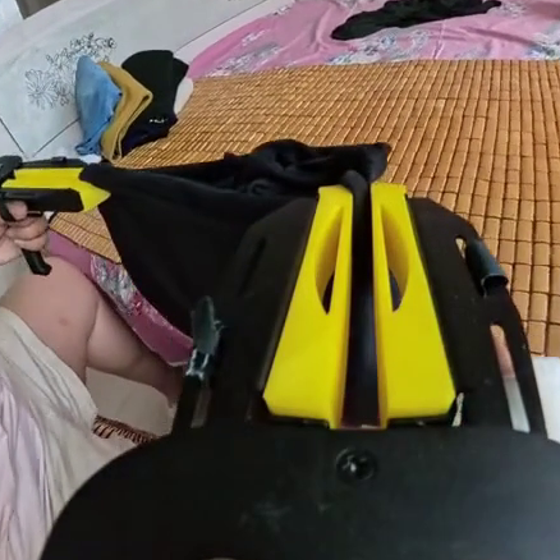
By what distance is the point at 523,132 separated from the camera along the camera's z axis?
54.4cm

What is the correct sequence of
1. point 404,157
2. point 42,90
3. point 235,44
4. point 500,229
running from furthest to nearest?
point 235,44, point 42,90, point 404,157, point 500,229

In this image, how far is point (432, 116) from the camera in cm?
67.3

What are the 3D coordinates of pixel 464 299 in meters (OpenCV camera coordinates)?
(0.040, 0.006, 0.073)

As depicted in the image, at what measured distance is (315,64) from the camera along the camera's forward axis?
1.064 m

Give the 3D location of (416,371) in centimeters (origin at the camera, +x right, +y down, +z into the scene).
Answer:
(2.5, 1.9, 6.6)

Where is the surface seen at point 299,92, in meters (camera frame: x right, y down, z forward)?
(0.043, -0.549, 0.965)

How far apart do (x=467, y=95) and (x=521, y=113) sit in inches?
5.96

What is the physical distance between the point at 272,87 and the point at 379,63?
35.8 centimetres

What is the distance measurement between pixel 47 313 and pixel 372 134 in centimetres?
75.0

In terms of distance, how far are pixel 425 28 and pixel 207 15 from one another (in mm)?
1161

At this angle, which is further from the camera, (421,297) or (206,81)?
(206,81)

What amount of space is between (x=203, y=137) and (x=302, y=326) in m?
1.014

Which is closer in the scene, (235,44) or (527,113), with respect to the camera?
(527,113)

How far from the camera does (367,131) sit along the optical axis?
72.7cm

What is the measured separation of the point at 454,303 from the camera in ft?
0.239

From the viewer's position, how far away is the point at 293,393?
2.70 inches

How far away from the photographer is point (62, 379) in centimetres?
51.5

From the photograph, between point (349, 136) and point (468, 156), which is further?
point (349, 136)

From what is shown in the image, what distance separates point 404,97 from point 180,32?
1.307m

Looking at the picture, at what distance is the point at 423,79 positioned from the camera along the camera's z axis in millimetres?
780

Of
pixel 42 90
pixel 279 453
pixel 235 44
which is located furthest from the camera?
pixel 235 44

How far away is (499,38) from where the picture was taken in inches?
31.26
